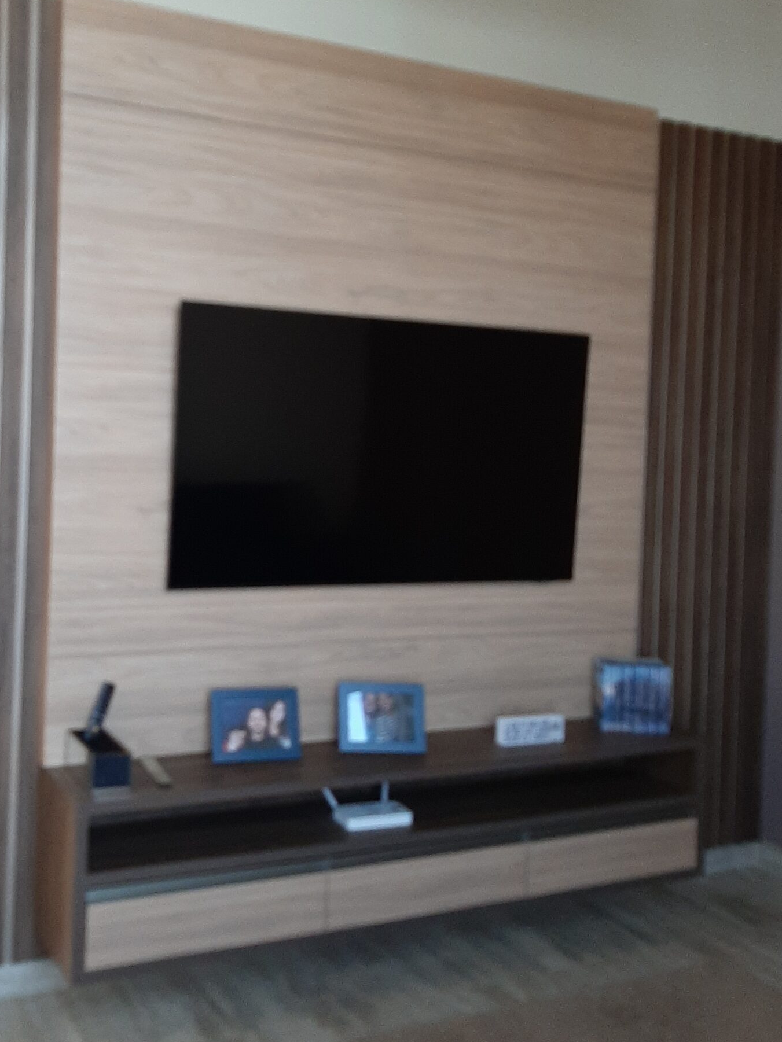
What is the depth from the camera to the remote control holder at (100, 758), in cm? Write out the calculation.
Edges: (99, 728), (122, 788)
Physical size across the view ≈ 14.9 cm
Apparent size = √((122 − 99)² + (788 − 728)²) = 64 px
Focal length ≈ 1110 px
Distance = focal length × physical size ÷ apparent size = 1110 × 14.9 ÷ 64 = 258.4 cm
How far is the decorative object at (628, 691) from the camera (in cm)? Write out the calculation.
Edges: (594, 695), (672, 695)
Physical size across the view ≈ 23.6 cm
Apparent size = 672 − 594 = 78 px
Distance = focal length × physical size ÷ apparent size = 1110 × 23.6 ÷ 78 = 335.8 cm
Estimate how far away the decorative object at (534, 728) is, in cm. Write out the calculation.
Edges: (494, 732), (564, 728)
Physical size across the view ≈ 19.9 cm
Apparent size = √((564 − 494)² + (732 − 728)²) = 70 px
Distance = focal length × physical size ÷ apparent size = 1110 × 19.9 ÷ 70 = 315.6 cm
